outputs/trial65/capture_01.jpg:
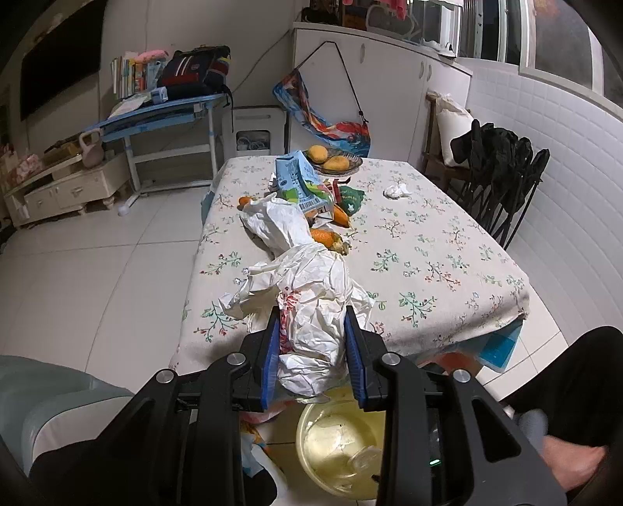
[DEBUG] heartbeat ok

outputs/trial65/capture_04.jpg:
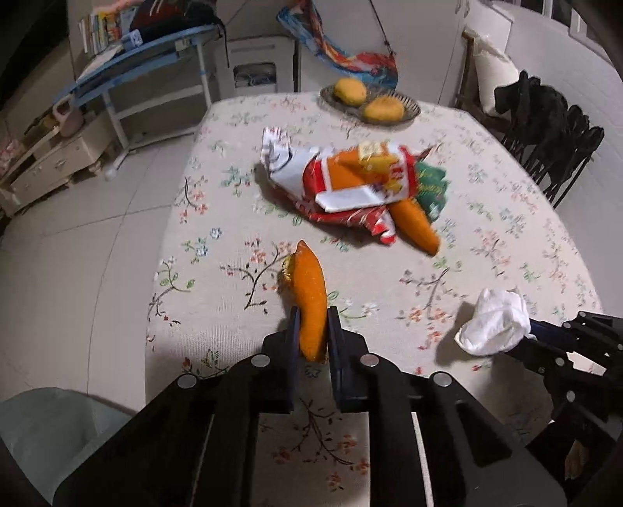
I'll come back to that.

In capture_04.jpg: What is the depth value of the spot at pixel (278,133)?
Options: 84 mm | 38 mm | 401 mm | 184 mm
184 mm

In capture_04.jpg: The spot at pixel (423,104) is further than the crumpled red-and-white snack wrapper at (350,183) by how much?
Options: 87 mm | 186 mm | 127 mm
186 mm

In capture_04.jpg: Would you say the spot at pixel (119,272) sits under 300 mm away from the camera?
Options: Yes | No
No

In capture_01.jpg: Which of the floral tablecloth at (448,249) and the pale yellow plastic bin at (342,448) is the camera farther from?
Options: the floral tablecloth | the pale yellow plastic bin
the pale yellow plastic bin

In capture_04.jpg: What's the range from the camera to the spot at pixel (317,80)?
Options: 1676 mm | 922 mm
922 mm

